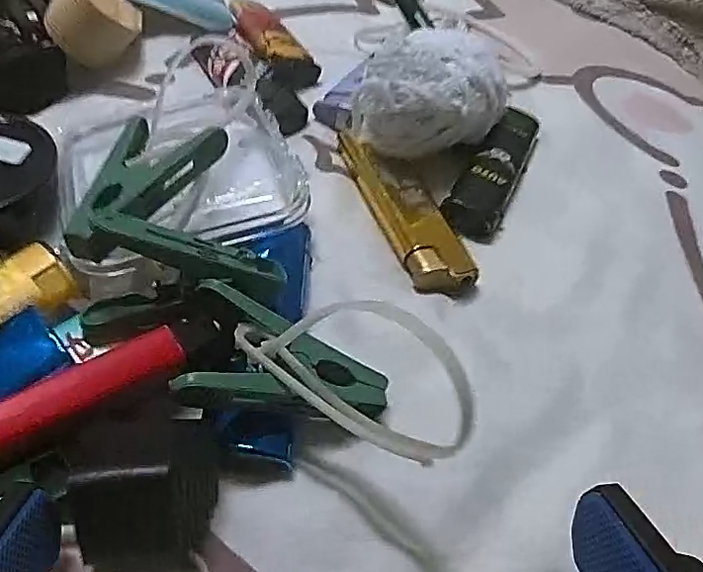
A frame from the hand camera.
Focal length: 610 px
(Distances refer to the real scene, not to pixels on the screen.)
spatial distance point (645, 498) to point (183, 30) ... 27.4 cm.
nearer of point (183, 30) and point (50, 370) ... Point (50, 370).
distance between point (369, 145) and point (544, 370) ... 9.9 cm.
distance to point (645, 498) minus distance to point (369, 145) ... -7.2 cm.
